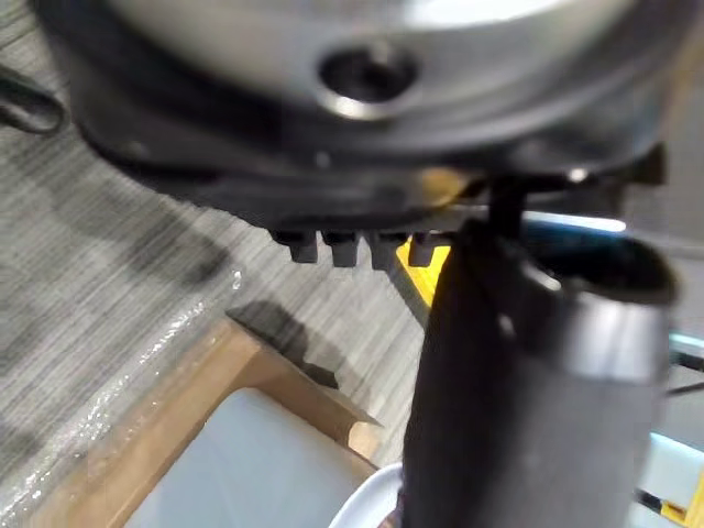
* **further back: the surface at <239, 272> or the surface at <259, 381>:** the surface at <239, 272>
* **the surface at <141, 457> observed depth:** 52.5 centimeters
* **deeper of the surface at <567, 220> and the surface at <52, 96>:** the surface at <52, 96>
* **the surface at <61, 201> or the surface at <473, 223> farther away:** the surface at <61, 201>
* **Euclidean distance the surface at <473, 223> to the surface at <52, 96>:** 69.5 centimeters
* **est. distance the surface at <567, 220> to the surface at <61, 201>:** 69.6 centimeters
